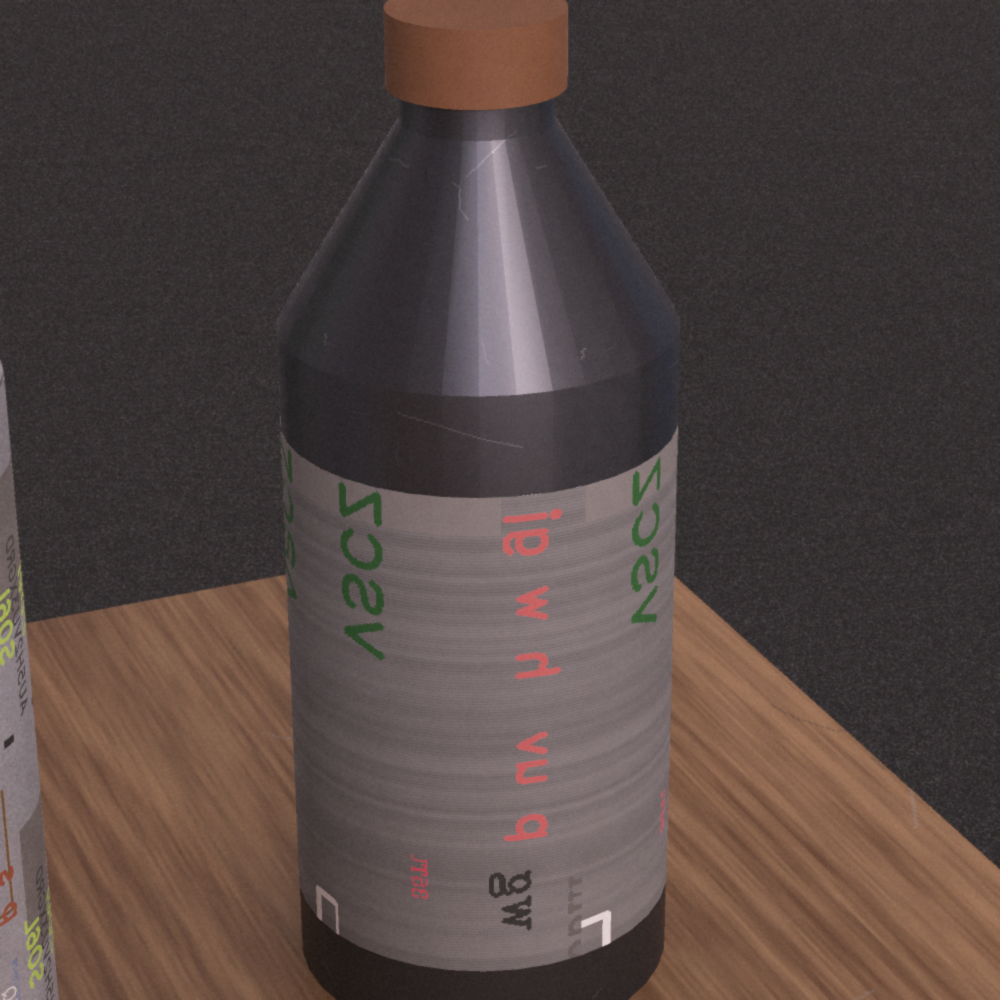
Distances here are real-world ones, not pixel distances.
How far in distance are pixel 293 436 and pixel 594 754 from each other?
2.96 inches

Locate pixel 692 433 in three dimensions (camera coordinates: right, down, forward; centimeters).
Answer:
(17.6, -6.1, 244.9)

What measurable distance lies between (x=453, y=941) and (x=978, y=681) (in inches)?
62.63

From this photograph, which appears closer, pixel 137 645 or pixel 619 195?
pixel 137 645

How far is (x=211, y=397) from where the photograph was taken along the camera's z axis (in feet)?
8.308

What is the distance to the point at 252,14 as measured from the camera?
12.614 ft

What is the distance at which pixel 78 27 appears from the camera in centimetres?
378.2

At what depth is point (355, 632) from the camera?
45.1 cm

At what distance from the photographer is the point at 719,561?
7.235 ft

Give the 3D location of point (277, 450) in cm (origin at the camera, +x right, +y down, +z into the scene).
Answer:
(-20.1, -4.5, 241.8)

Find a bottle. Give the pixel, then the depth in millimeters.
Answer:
[480, 543], 437 millimeters

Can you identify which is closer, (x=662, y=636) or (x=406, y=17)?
(x=406, y=17)

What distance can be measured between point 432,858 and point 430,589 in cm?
5.2

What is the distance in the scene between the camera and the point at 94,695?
0.595 metres

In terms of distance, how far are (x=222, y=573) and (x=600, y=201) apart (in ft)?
5.791

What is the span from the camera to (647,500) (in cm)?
45.0

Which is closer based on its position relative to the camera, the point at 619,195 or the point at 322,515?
the point at 322,515

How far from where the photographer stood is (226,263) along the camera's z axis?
2876mm
